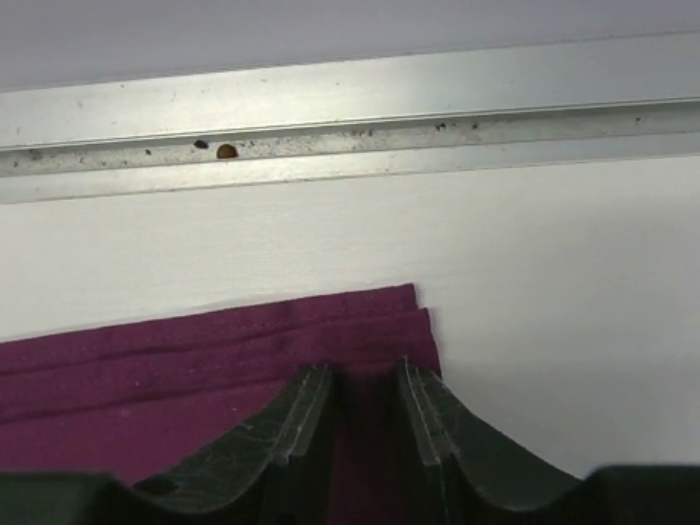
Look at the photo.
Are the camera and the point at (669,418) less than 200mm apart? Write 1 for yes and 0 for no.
1
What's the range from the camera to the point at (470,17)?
181mm.
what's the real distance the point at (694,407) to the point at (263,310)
111mm.
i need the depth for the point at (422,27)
184mm.
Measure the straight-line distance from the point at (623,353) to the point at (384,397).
61mm.
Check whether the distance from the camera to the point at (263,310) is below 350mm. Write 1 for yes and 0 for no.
1
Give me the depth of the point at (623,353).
145mm.
